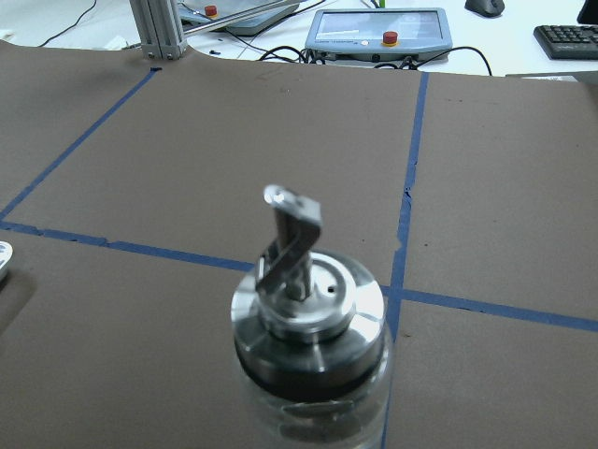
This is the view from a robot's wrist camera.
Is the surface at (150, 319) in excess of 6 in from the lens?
Yes.
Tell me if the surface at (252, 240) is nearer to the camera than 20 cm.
No.
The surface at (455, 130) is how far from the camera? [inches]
20 in.
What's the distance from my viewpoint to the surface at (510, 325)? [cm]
32 cm.
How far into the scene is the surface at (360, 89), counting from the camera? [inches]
23 in.
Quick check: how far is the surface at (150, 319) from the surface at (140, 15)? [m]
0.50 m.
